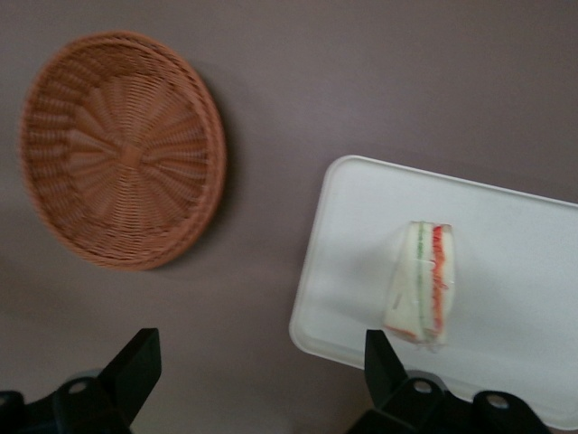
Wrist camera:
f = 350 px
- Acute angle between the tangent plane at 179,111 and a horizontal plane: 8 deg
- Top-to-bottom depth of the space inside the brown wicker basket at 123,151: 4.6 cm
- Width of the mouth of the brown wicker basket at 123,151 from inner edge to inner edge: 27.2 cm
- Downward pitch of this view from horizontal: 77 deg
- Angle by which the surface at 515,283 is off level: 1 deg
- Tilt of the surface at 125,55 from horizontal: 60 deg
